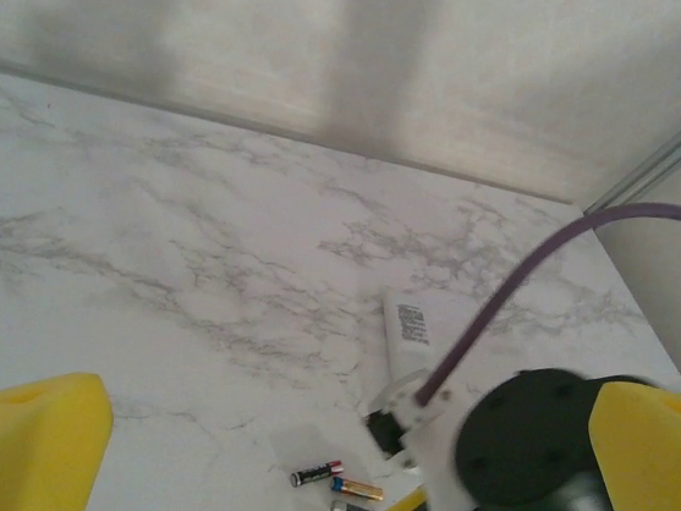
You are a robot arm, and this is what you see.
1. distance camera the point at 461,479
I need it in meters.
0.160 m.
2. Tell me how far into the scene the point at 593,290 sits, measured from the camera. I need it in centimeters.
71.9 cm.
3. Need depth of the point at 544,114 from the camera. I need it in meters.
0.680 m.
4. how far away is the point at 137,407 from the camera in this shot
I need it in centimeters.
34.7 cm.
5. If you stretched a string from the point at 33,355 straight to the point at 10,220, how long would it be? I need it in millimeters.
122 mm.
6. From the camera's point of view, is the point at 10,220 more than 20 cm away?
Yes.
